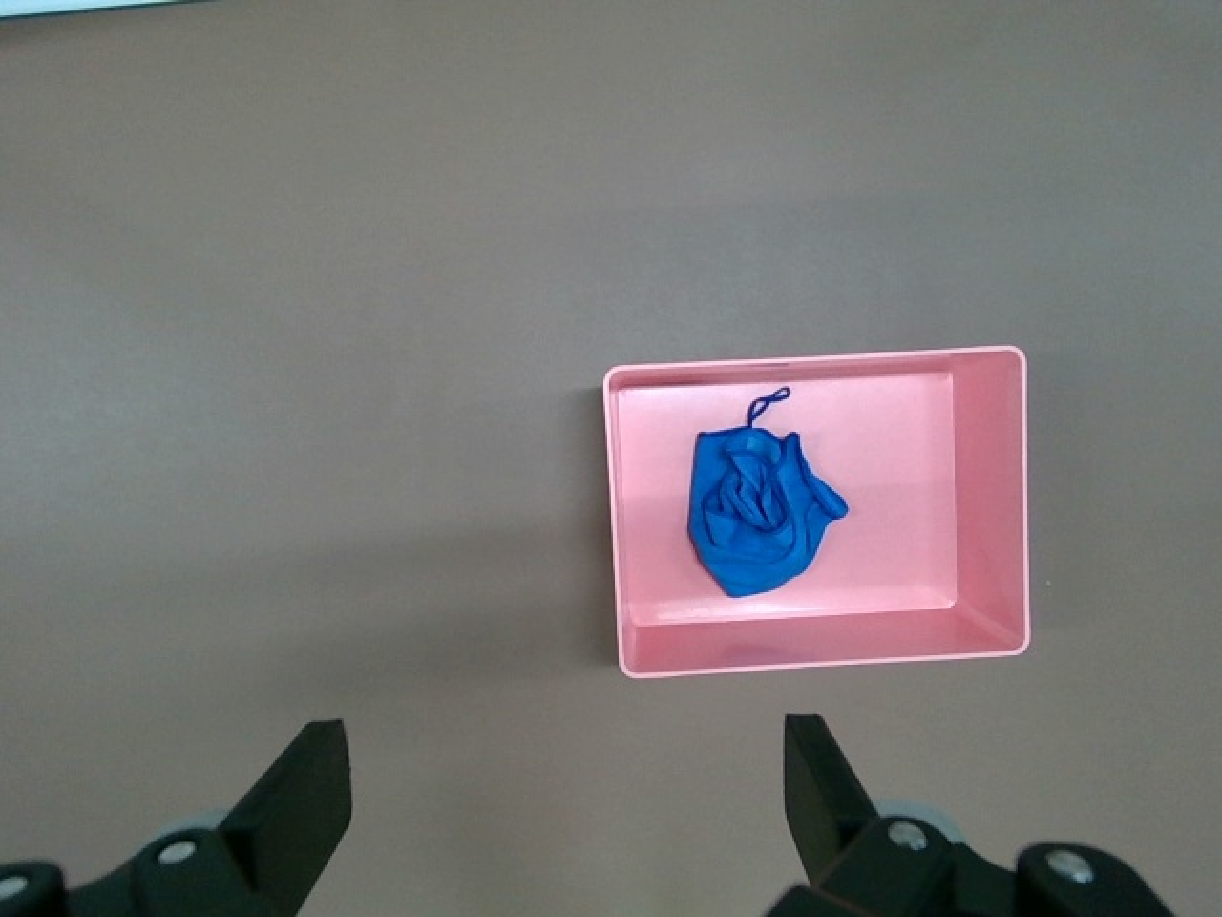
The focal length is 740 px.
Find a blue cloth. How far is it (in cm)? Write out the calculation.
Location: (760, 514)
Edge pixels: (722, 430), (795, 575)
Apparent size = √((795 - 722)² + (575 - 430)²) = 162 px
True size ≈ 14.0 cm
Distance = focal length × true size / apparent size = 740 × 14.0 / 162 = 64.0 cm
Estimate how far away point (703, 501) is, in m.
0.644
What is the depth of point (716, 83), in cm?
63.3
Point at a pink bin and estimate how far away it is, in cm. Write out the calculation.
Location: (919, 434)
Edge pixels: (614, 522), (1026, 501)
Apparent size = √((1026 - 614)² + (522 - 501)²) = 413 px
True size ≈ 33.3 cm
Distance = focal length × true size / apparent size = 740 × 33.3 / 413 = 59.7 cm
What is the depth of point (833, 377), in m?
0.652
